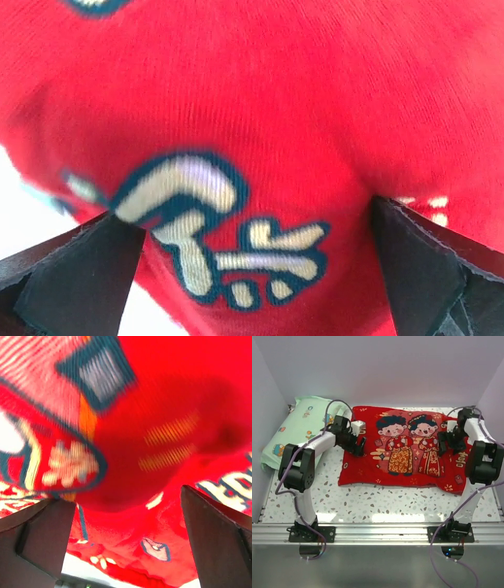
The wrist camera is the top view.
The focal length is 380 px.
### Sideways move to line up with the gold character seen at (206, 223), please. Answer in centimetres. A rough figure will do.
2 centimetres to the left

